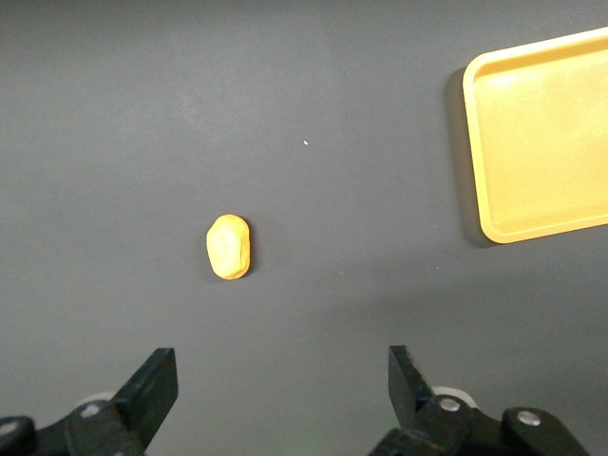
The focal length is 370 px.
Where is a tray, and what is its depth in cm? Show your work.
Pixel: (535, 97)
Opposite edges: (533, 43), (557, 232)
Apparent span = sqrt((557 - 533)^2 + (232 - 43)^2) = 191 px
Real span ≈ 25.9 cm
Depth = focal length * real span / apparent span = 370 * 25.9 / 191 = 50.2 cm
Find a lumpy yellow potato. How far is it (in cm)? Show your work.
Pixel: (229, 247)
Opposite edges: (228, 215), (228, 279)
Apparent span = 279 - 215 = 64 px
Real span ≈ 9.1 cm
Depth = focal length * real span / apparent span = 370 * 9.1 / 64 = 52.6 cm
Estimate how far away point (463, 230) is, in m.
0.551
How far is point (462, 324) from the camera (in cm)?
57.5
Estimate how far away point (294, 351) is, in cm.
58.4
